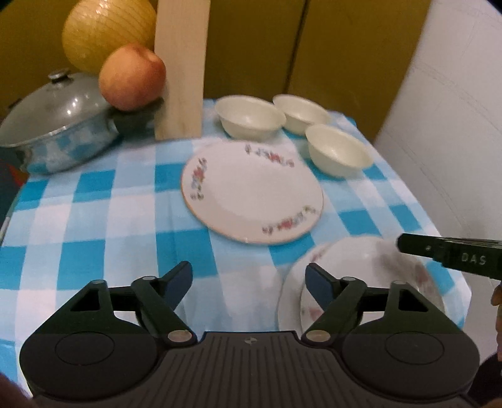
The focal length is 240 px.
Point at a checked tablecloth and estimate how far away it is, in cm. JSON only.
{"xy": [94, 201], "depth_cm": 23.3}
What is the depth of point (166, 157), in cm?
30.2
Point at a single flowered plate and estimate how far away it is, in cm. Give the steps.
Position in the image: (251, 195)
Opposite edges: (180, 186), (323, 199)
Size in pixels = sqrt((323 - 180)**2 + (199 - 186)**2) = 144 px
Actual size ~ 16.9 cm
Depth = focal length * actual size / size in pixels = 240 * 16.9 / 144 = 28.2 cm
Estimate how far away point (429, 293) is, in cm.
19.9
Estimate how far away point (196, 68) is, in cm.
27.4
